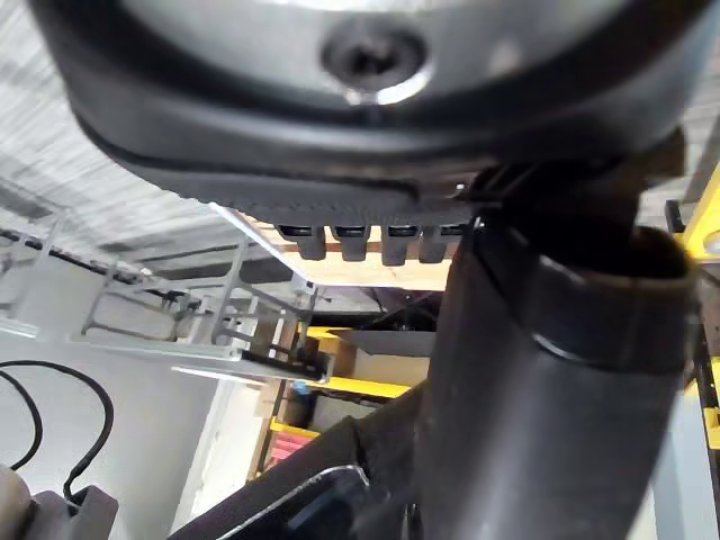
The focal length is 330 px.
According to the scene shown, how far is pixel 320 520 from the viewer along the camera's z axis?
0.442ft

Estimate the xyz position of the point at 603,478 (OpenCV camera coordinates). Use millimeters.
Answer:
(34, 28, 50)

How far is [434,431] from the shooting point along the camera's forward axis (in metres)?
0.066

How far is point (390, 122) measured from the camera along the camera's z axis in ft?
0.152

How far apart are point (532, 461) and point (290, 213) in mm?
64

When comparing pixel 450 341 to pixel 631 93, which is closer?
pixel 631 93

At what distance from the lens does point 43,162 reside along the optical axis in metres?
1.408

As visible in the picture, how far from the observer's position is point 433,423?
0.219ft

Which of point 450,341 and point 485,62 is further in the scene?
point 450,341

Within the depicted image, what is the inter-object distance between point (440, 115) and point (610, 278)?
32mm

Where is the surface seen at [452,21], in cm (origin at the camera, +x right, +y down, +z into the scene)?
(0.9, -3.0, 3.8)

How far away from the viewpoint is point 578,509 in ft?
0.168

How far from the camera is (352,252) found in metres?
0.120

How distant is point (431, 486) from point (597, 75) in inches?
2.79

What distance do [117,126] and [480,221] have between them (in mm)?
58

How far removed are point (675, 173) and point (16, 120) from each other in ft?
6.164

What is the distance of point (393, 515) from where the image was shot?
13.0 centimetres

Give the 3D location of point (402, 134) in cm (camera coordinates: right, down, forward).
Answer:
(0.4, -2.2, 4.7)

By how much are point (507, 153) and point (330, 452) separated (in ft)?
0.427

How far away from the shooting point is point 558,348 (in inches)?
1.90
